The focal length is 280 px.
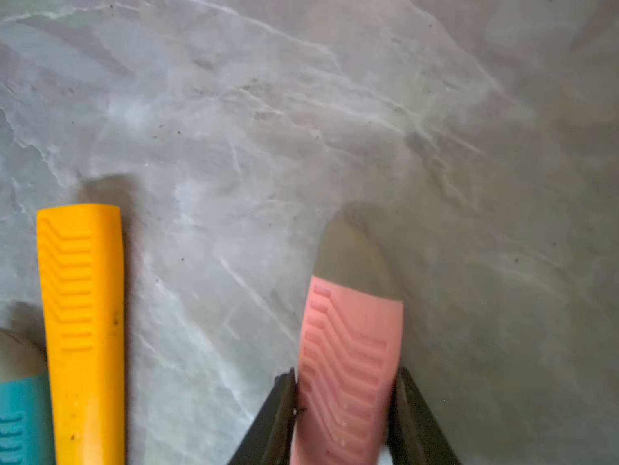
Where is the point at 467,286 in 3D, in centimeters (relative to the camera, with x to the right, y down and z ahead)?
(5.7, 1.8, 9.4)

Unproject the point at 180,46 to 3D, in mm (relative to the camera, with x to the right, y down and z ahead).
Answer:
(-59, -81, 134)

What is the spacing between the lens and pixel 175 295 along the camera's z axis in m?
0.124

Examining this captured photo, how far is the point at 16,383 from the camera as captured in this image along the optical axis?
0.124 meters

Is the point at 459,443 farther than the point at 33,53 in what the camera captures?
No

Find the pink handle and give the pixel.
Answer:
[348,347]

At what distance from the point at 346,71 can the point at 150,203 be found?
101 mm

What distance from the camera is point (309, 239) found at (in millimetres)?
110

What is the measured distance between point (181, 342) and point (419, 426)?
97mm

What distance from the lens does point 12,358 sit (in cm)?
12.7

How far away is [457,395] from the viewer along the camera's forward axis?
0.301 ft

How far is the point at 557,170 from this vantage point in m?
0.089

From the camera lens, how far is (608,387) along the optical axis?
0.080 meters

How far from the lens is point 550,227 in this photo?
88 mm

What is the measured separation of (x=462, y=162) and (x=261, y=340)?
10.0 cm

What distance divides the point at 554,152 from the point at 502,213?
1.06 inches

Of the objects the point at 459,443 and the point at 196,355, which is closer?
the point at 459,443

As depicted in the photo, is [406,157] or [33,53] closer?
[406,157]
